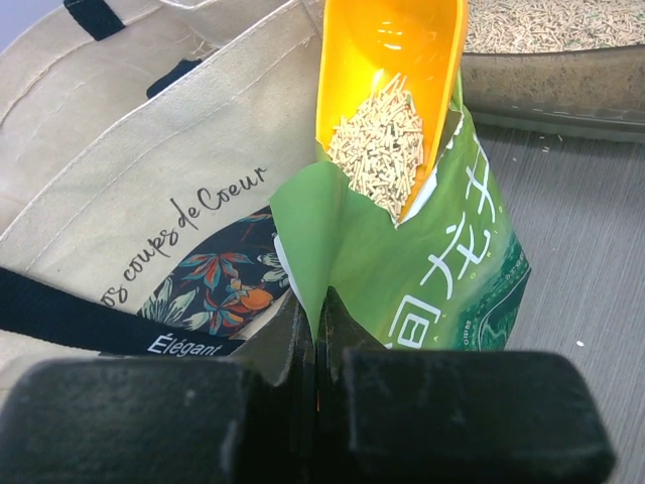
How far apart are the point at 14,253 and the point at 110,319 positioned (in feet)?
0.255

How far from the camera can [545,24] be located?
0.379m

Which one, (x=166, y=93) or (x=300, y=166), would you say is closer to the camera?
(x=166, y=93)

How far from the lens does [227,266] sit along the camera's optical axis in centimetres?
32.8

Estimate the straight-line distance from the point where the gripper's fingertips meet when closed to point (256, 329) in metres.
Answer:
0.279

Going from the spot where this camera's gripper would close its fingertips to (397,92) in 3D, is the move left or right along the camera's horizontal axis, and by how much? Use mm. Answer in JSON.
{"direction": "right", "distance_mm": 36}

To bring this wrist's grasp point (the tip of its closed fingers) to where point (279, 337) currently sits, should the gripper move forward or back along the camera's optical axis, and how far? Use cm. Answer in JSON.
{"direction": "back", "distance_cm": 5.8}

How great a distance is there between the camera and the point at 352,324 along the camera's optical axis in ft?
0.330

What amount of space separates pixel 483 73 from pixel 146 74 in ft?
0.887

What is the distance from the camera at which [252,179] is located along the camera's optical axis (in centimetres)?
25.8

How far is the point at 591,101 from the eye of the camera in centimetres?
28.8

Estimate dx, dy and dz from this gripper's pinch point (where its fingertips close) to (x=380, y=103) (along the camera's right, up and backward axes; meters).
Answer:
(0.029, 0.081, -0.027)

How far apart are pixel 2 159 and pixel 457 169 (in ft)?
1.181

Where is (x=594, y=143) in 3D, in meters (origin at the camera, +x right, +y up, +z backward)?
(0.244, 0.091, -0.353)

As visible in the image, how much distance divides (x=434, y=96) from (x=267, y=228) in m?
0.171

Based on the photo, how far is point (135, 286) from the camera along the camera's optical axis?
0.290m

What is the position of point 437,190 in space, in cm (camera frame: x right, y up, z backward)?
(5.0, 2.4, -17.4)

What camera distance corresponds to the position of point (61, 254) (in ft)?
0.816

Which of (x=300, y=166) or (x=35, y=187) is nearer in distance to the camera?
(x=300, y=166)

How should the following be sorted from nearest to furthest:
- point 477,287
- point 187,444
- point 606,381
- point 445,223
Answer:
point 187,444, point 445,223, point 477,287, point 606,381

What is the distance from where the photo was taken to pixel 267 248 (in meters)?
0.322

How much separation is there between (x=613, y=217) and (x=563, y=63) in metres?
0.144

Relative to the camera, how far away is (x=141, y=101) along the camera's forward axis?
0.354m

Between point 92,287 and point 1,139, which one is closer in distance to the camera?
point 92,287

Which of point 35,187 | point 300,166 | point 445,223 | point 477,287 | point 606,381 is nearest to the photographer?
point 445,223

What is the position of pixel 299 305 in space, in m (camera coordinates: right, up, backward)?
(-0.007, -0.018, -0.115)

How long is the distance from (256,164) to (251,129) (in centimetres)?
2.8
